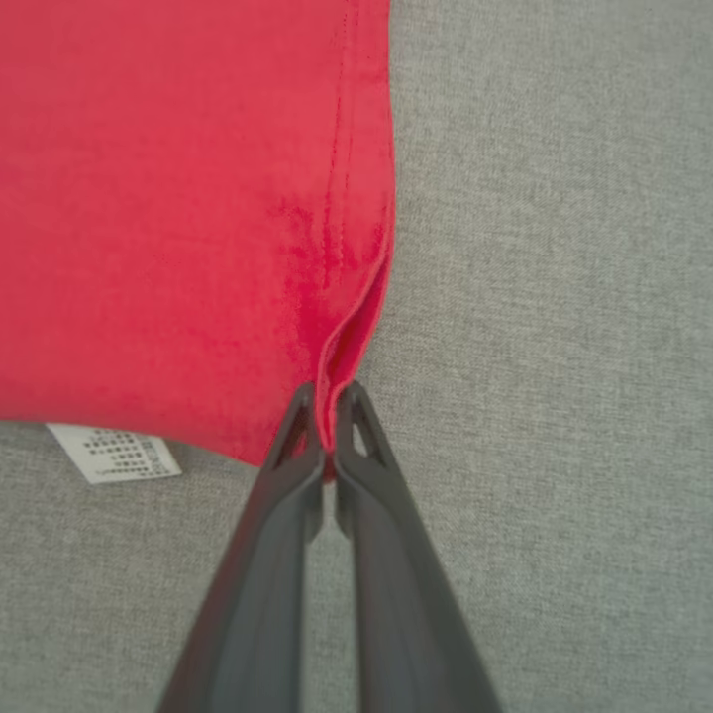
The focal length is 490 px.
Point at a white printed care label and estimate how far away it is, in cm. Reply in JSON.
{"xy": [115, 457], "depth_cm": 13.7}
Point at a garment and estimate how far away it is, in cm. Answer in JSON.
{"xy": [36, 204], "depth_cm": 15.0}
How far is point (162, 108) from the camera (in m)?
0.158
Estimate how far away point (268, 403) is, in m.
0.130
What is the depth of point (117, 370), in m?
0.135
